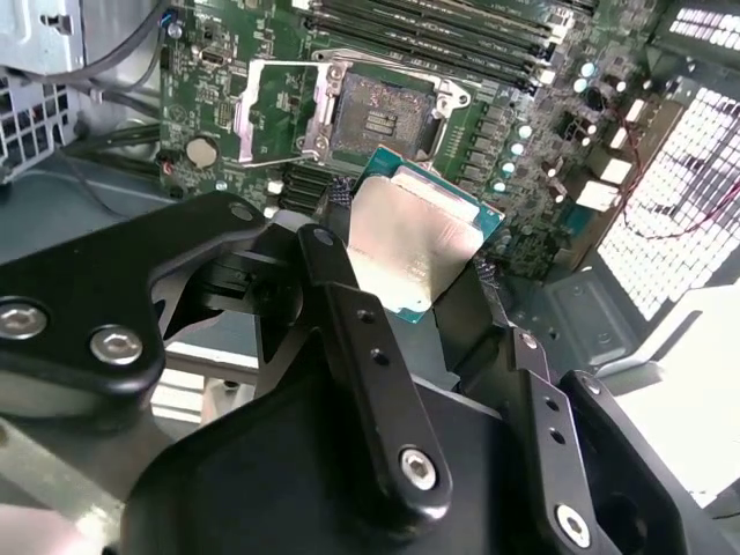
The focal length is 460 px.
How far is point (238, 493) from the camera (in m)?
0.055
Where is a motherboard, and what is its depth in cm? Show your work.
Pixel: (491, 93)
Edge pixels: (162, 139), (601, 139)
Span in the image = 601 - 162 = 439 px
True span ≈ 29.7 cm
Depth = focal length · true span / span in the image = 460 · 29.7 / 439 = 31.1 cm
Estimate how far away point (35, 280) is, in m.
0.064
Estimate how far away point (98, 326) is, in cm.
6.2
